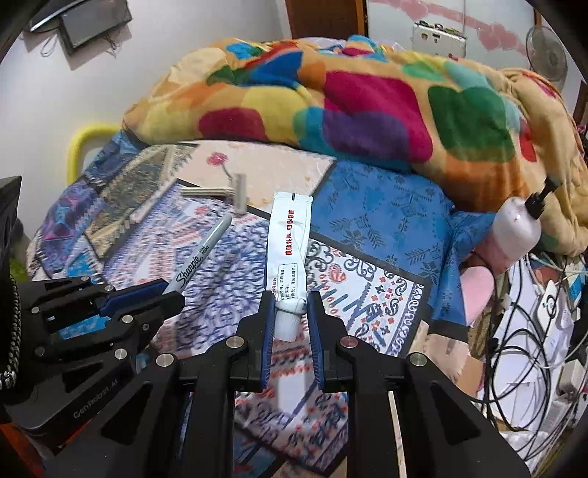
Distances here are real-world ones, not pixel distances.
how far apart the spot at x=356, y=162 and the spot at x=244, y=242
about 156 mm
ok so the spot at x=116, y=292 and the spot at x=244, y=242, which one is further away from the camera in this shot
the spot at x=244, y=242
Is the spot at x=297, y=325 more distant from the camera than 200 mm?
no
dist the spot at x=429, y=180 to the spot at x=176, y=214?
about 316 mm
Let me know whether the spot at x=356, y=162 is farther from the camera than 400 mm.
no
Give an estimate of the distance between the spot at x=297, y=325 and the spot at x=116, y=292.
about 122 mm
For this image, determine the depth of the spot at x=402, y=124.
about 228 mm
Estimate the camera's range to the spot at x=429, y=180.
about 238 mm
